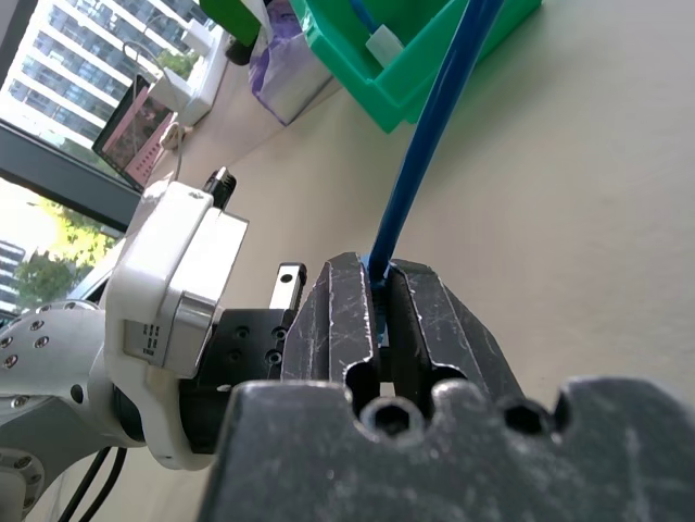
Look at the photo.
lens-to-spot at (458,196) distance: 22.3 cm
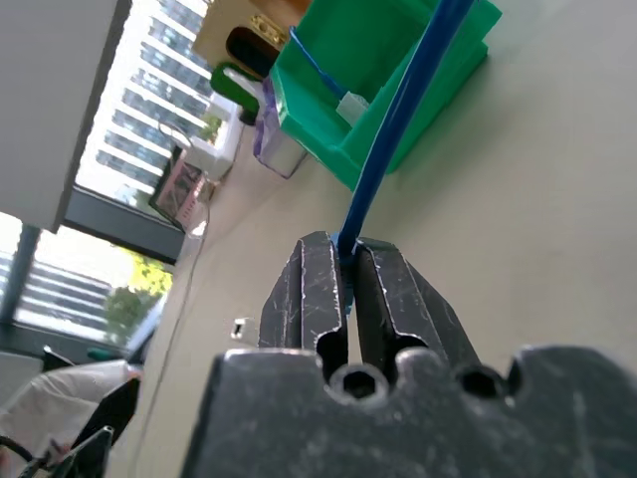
lens-to-spot at (435,145) distance: 24.0 cm
